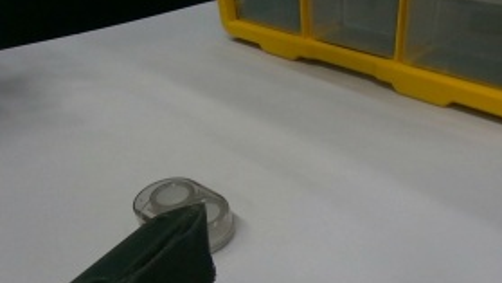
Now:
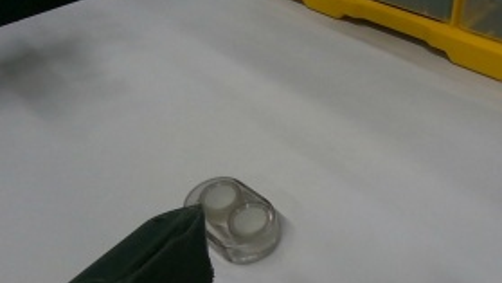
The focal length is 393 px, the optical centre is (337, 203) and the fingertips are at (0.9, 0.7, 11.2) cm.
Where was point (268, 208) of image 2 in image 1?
[223, 204]
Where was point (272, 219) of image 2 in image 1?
[227, 214]
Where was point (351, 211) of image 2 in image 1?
[307, 210]
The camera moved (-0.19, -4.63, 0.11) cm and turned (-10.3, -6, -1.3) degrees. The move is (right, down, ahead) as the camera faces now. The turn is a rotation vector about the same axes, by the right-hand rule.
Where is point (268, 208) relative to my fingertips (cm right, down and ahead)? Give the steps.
In image 1: (223, 204)
Lens distortion: small
Corrected for the turn = (223, 204) rotated by (10.3, 6, 1.3) degrees = (266, 131)
Shift in y = 131 - 208 = -77 px
Pixels from centre = 131 - 203 = -72 px
Depth = (focal length * move down - pixels from centre * move ahead) / shift = (393 * (-4.63) - (-72) * 0.11) / (-77) = (-1819.59 - (-7.92)) / (-77) = -1811.67 / (-77) = 23.5 cm
Right of the camera = (x - centre x) * depth / focal length = (268 - 337) * 23.5 / 393 = -4.1 cm
Down from the camera = (y - centre y) * depth / focal length = (208 - 203) * 23.5 / 393 = 0.3 cm
From the fingertips = (right, down, depth) - fingertips = (-4.1, 0.3, 23.5) - (0.9, 0.7, 11.2) = (-5.0, -0.4, 12.3) cm
Between the fingers? no
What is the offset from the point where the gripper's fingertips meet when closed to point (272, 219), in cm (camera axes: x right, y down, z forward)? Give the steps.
In image 1: (227, 214)
Lens distortion: small
Corrected for the turn = (227, 214) rotated by (10.3, 6, 1.3) degrees = (270, 141)
Shift in y = 141 - 219 = -78 px
Pixels from centre = 141 - 203 = -62 px
Depth = (focal length * move down - pixels from centre * move ahead) / shift = (393 * (-4.63) - (-62) * 0.11) / (-78) = (-1819.59 - (-6.82)) / (-78) = -1812.77 / (-78) = 23.2 cm
Right of the camera = (x - centre x) * depth / focal length = (272 - 337) * 23.2 / 393 = -3.8 cm
Down from the camera = (y - centre y) * depth / focal length = (219 - 203) * 23.2 / 393 = 0.9 cm
From the fingertips = (right, down, depth) - fingertips = (-3.8, 0.9, 23.2) - (0.9, 0.7, 11.2) = (-4.7, 0.2, 12.0) cm
Between the fingers? no
